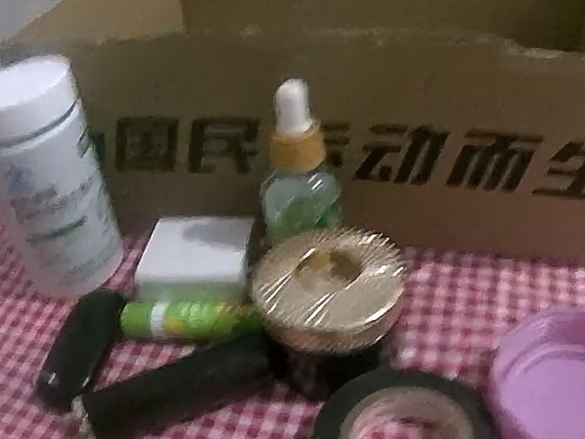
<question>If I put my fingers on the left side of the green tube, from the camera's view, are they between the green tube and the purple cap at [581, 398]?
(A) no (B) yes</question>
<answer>A</answer>
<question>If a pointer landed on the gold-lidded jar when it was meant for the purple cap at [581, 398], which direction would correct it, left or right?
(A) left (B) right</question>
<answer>B</answer>
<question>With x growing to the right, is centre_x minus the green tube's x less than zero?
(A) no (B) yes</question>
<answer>A</answer>
